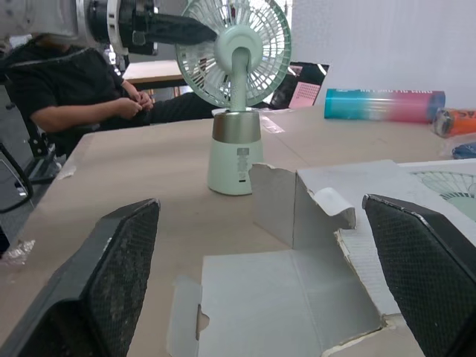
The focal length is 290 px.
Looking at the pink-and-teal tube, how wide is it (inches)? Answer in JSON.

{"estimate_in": 2.4}

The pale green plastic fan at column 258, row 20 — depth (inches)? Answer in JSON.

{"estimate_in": 12.6}

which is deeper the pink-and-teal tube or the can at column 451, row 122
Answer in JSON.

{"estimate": "pink-and-teal tube"}

